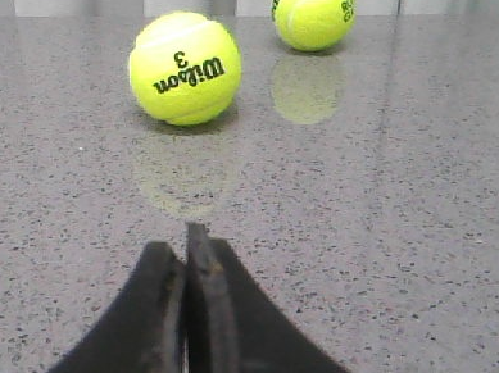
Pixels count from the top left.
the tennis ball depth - 35.4 centimetres.
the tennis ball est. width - 6.6 centimetres.
